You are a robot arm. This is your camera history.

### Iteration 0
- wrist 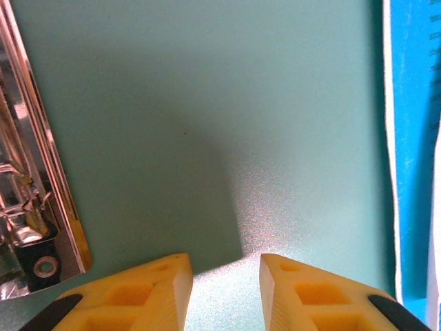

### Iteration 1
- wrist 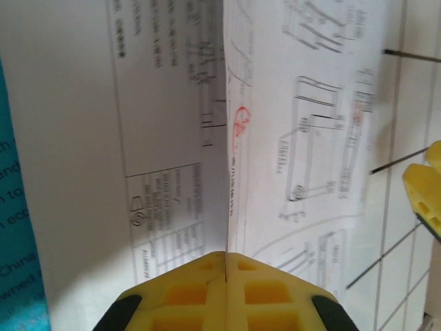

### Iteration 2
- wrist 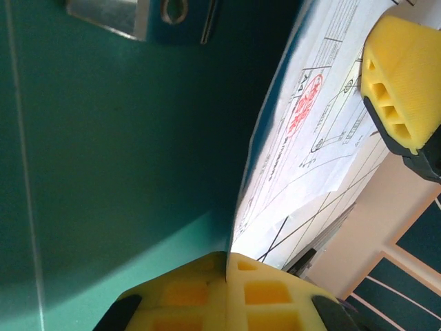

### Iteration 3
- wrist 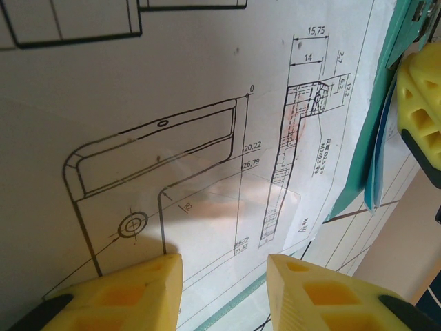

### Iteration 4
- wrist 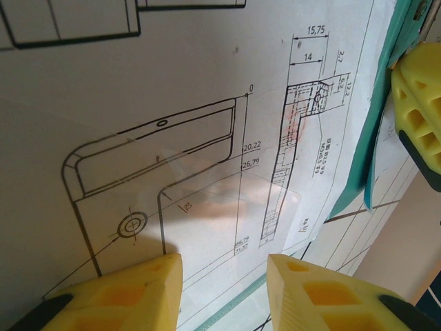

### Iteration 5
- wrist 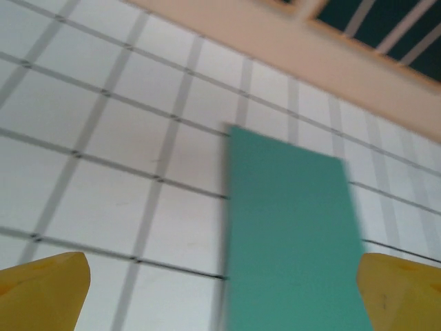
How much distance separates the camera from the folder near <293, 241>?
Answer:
14.9 inches
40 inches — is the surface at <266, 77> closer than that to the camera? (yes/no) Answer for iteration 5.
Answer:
Yes
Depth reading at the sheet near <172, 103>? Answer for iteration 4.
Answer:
2.5 inches
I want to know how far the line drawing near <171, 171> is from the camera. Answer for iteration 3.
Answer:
2.8 inches
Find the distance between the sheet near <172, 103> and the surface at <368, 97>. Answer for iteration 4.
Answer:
4.5 inches
